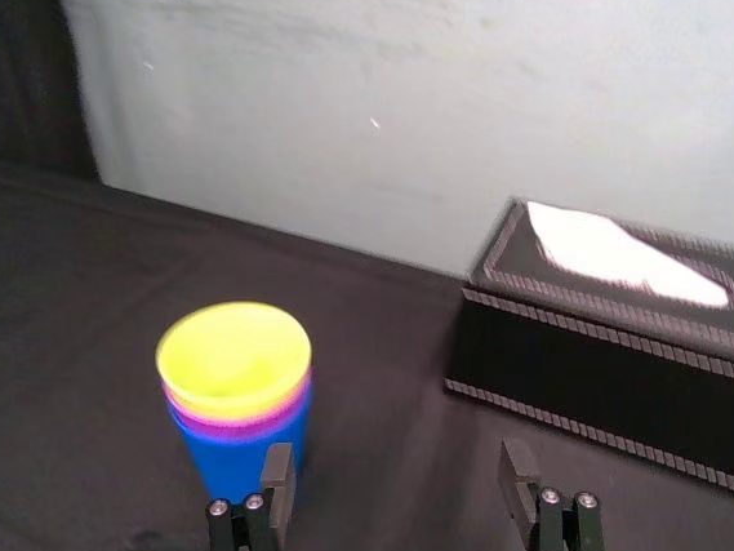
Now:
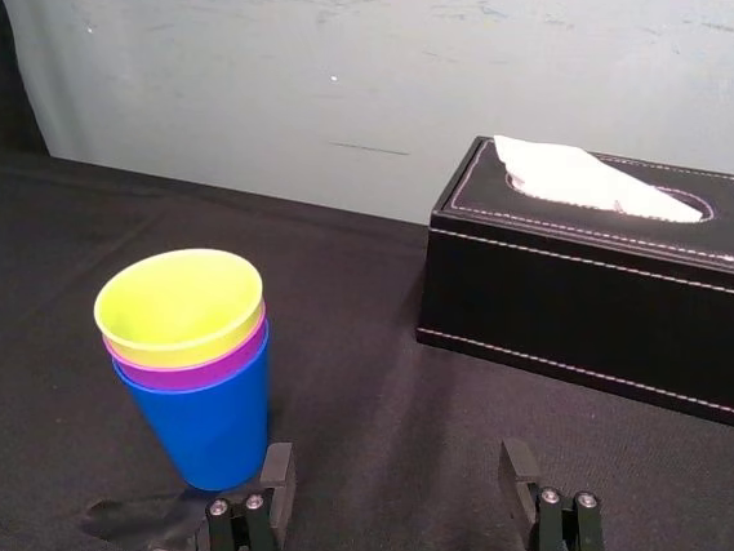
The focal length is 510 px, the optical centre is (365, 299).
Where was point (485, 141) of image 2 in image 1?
[519, 206]
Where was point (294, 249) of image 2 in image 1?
[330, 293]
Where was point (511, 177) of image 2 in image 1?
[543, 247]
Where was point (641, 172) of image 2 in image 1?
[670, 249]
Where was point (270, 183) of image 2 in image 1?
[307, 218]
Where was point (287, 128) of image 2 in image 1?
[327, 167]
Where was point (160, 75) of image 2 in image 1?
[211, 111]
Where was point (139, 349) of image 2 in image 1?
[196, 399]
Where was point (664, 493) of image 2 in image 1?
out of view
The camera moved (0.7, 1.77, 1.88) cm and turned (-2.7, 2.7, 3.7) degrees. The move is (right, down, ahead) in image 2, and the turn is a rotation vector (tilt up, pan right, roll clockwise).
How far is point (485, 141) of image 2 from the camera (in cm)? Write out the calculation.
Match in image 1: (519, 206)
Lens distortion: small
With the camera's turn undone = (519, 206) rotated by (2.7, -2.7, -3.7) degrees = (488, 173)
Disparity in y = 173 - 141 = 32 px
Pixels from centre = 173 - 299 = -126 px
Depth = (focal length × move down - pixels from centre × move ahead) / disparity = (510 × 1.77 - (-126) × 1.88) / 32 = (902.7 - (-236.88)) / 32 = 1139.58 / 32 = 35.6 cm
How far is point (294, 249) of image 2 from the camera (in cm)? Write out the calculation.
Match in image 1: (330, 293)
Lens distortion: small
With the camera's turn undone = (330, 293) rotated by (2.7, -2.7, -3.7) degrees = (305, 272)
Disparity in y = 272 - 249 = 23 px
Pixels from centre = 272 - 299 = -27 px
Depth = (focal length × move down - pixels from centre × move ahead) / disparity = (510 × 1.77 - (-27) × 1.88) / 23 = (902.7 - (-50.76)) / 23 = 953.46 / 23 = 41.5 cm
